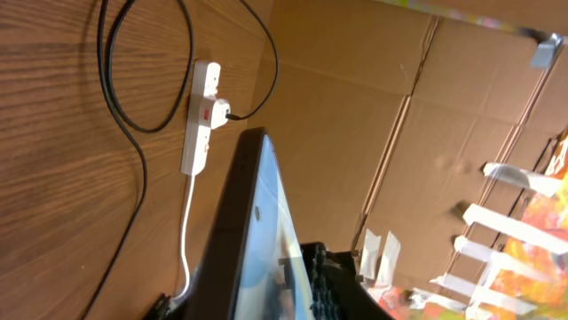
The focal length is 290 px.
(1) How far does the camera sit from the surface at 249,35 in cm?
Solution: Approximately 68.9 centimetres.
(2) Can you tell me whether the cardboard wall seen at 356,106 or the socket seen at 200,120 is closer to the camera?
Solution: The socket is closest.
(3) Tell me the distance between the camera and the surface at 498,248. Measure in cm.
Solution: Roughly 89.7 centimetres from the viewpoint.
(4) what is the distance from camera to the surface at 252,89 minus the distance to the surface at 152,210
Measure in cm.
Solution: Around 38.1 centimetres deeper.
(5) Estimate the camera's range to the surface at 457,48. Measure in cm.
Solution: Estimated at 77.0 centimetres.
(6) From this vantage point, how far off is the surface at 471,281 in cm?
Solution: 94.0 centimetres from the camera.
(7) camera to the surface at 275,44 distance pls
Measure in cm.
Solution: Roughly 84.6 centimetres.
